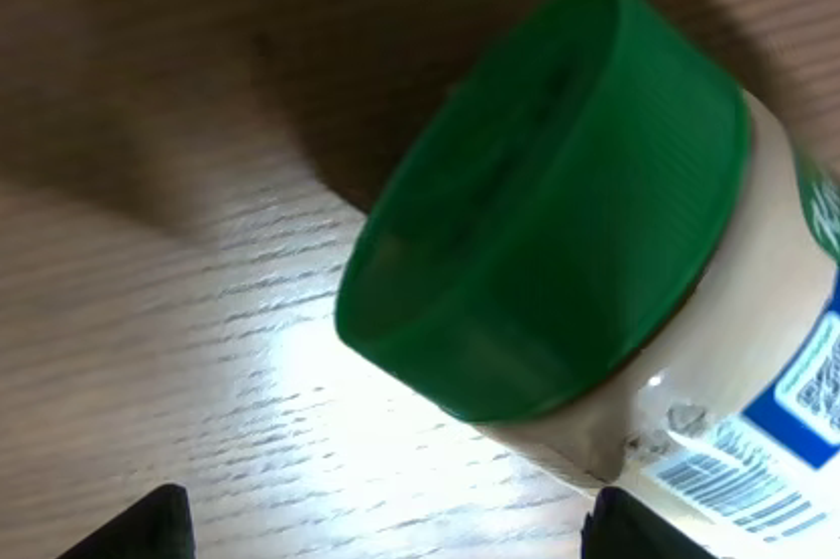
Relative to the jar, is steering to the left a move away from or toward it? -> Away from
With x growing to the right, is centre_x minus the jar's x greater than zero? -> No
